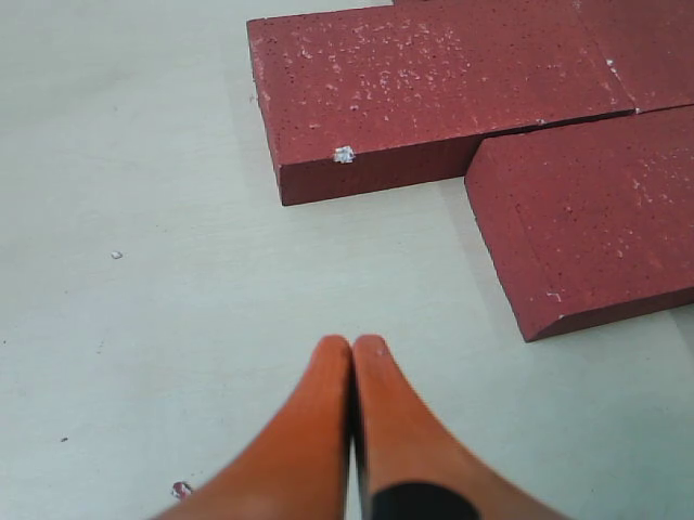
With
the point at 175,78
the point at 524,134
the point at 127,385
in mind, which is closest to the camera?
the point at 127,385

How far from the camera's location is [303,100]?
33.5 cm

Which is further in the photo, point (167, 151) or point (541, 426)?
point (167, 151)

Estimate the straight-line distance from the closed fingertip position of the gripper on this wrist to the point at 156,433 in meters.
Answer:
0.208

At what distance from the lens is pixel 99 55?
39.9 cm

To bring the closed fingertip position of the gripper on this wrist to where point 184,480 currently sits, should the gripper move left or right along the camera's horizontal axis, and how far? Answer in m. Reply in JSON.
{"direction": "left", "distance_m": 0.084}

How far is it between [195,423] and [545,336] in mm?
207

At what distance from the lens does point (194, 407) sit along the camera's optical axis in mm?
293

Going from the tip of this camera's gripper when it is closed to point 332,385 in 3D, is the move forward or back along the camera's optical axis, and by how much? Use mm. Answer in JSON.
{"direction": "back", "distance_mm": 27}

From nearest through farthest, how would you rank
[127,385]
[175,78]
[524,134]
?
[127,385] → [524,134] → [175,78]

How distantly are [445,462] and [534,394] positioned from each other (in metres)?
0.267

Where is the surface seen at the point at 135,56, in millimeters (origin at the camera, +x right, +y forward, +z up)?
(-157, 402, 134)

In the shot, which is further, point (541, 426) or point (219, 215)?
point (219, 215)

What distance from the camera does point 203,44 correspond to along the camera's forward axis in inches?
16.30

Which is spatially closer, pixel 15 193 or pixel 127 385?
pixel 127 385

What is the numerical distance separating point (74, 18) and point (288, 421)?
1.425 ft

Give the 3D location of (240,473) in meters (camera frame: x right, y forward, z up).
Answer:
(-0.013, 0.068, -0.030)

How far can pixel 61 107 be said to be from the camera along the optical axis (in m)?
0.376

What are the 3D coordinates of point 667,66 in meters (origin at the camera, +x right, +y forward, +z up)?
(0.224, 0.376, 0.118)

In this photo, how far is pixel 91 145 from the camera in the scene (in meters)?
0.364

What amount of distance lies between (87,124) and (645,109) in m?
0.377

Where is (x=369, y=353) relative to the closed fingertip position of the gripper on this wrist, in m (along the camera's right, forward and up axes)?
(0.003, -0.015, 0.009)

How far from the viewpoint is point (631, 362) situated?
32.5 centimetres

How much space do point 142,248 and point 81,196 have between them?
0.056 meters

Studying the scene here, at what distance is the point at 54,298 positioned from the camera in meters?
0.314

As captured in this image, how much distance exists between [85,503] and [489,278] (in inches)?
10.13

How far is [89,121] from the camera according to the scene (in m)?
0.372
